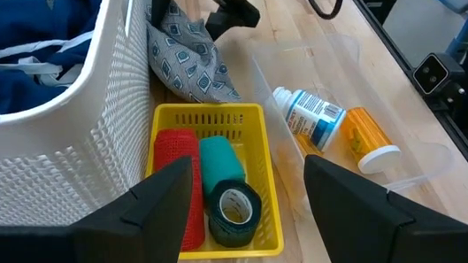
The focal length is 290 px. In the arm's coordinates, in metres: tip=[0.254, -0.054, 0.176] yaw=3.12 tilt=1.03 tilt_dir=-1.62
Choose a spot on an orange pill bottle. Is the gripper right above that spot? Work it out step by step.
Orange pill bottle: at (370, 137)
Spot straight below the gripper: (228, 258)
Error right in the picture ≈ 0.162 m
Error up in the picture ≈ 0.132 m
Picture right, in the arm's axes = (cos(yaw), sin(yaw)) = (cos(3.12), sin(3.12)) = (-1.000, 0.022)
Picture up, in the arm's axes = (-sin(yaw), cos(yaw)) = (-0.022, -1.000)
Move = error right × picture right + error up × picture up = 0.162 × (-1.000, 0.022) + 0.132 × (-0.022, -1.000) = (-0.165, -0.128) m
Goal = tip + move = (0.254, -0.054) + (-0.165, -0.128) = (0.089, -0.182) m
Length of the move = √((-0.165)² + (-0.128)²) = 0.209 m
Lined up (within 0.02 m)? 0.209 ≥ 0.02, so no
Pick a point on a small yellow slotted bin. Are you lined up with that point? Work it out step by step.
Small yellow slotted bin: at (208, 117)
Spot straight below the gripper: (228, 258)
Error right in the picture ≈ -0.021 m
Error up in the picture ≈ 0.146 m
Picture right, in the arm's axes = (cos(yaw), sin(yaw)) = (cos(3.12), sin(3.12)) = (-1.000, 0.022)
Picture up, in the arm's axes = (-sin(yaw), cos(yaw)) = (-0.022, -1.000)
Move = error right × picture right + error up × picture up = -0.021 × (-1.000, 0.022) + 0.146 × (-0.022, -1.000) = (0.018, -0.146) m
Goal = tip + move = (0.254, -0.054) + (0.018, -0.146) = (0.272, -0.200) m
Length of the move = √(0.018² + (-0.146)²) = 0.147 m
Lined up (within 0.02 m)? 0.147 ≥ 0.02, so no
